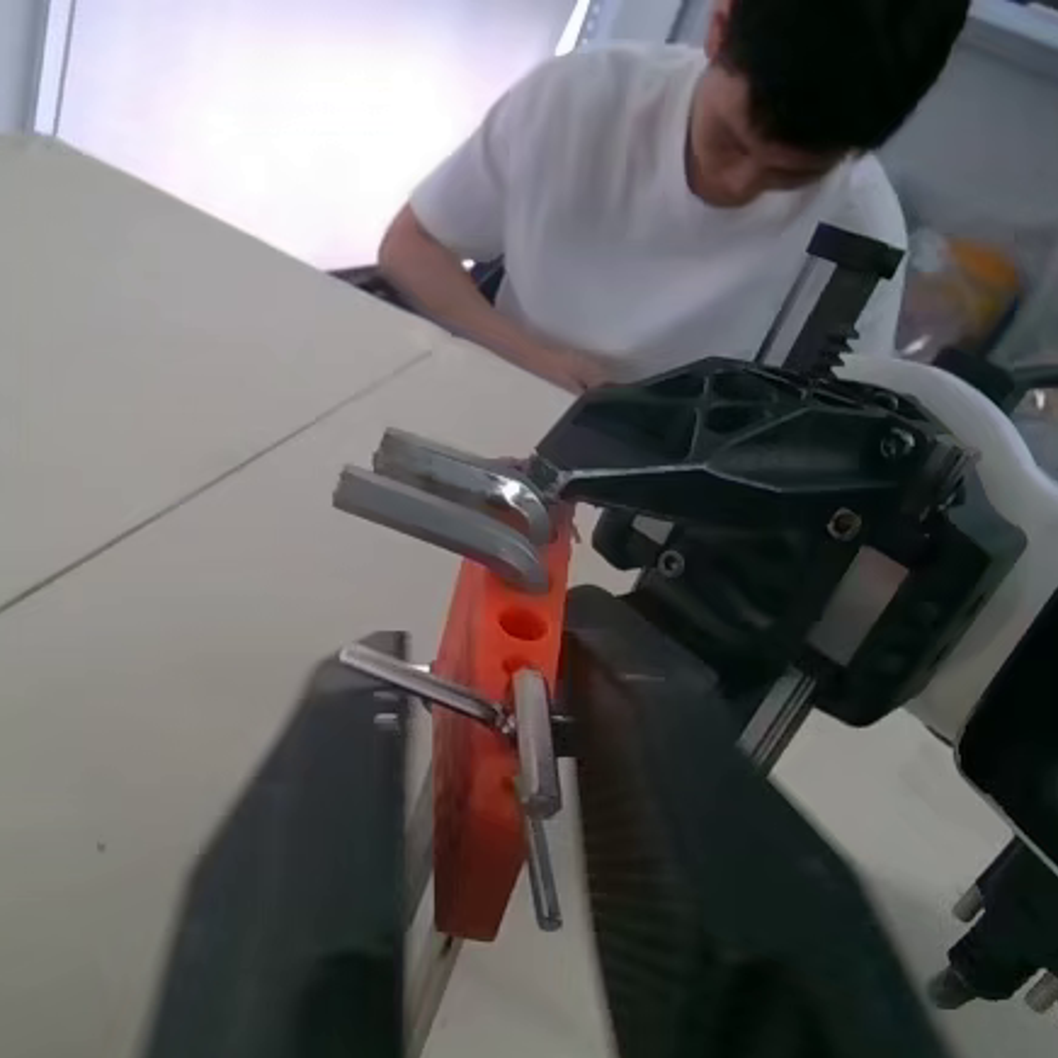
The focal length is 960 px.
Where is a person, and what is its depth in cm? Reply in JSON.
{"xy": [685, 197], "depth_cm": 84.8}
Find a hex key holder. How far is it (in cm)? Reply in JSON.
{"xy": [488, 731], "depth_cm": 9.2}
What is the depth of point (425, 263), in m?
0.952
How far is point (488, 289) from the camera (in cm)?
95.6
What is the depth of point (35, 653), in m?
0.302
